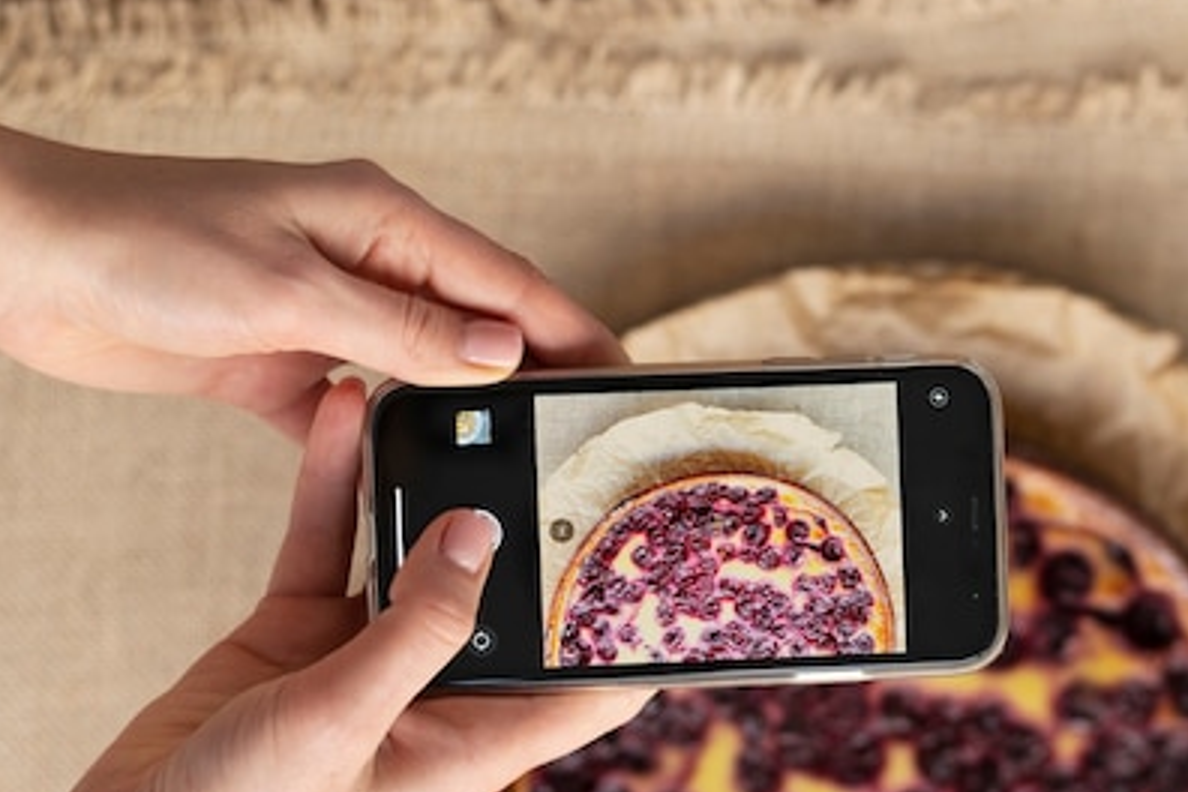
The smartphone — how wide is it in reality?
3.0 inches
Which lies at the greater depth: the parchment paper at (1120, 448) or the smartphone?
the parchment paper
From the image, estimate how long the smartphone really is.
6.1 inches
Roughly how far is the parchment paper at (1120, 448) from the smartphone at (706, 517) in the actual scene?
6.2 inches
